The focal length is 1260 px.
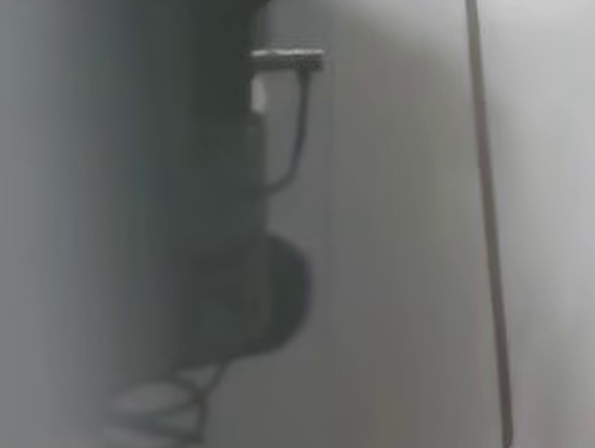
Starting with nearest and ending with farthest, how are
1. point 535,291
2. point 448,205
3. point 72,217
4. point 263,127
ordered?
point 72,217, point 263,127, point 448,205, point 535,291

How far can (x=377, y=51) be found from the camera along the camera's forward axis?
1.098 feet

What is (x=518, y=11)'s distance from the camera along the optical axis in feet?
1.630

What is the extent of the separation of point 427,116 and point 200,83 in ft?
0.480

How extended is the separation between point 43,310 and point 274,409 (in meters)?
0.084

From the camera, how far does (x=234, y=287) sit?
0.817ft

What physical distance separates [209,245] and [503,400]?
233 mm

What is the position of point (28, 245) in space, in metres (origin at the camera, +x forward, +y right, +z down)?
(0.188, -0.038, 0.003)

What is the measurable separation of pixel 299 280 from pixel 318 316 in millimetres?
14

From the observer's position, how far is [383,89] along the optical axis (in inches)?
13.27

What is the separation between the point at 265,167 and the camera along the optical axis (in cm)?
26.5

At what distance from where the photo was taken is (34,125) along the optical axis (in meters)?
0.189

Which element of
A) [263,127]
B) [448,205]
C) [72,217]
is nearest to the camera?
[72,217]

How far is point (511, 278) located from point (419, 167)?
0.115 meters

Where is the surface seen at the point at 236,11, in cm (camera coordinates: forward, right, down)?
(25.5, -1.2, -4.3)

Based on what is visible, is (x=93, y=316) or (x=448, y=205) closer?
(x=93, y=316)

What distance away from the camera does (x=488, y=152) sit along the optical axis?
44.3cm

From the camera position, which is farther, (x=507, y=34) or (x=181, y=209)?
(x=507, y=34)

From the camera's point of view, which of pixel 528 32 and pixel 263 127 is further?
pixel 528 32

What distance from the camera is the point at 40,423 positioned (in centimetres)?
18.9

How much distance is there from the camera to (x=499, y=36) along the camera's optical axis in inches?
18.30

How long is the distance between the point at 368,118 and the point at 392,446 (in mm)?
86

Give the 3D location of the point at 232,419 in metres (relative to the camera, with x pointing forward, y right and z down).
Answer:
(0.246, -0.012, 0.037)
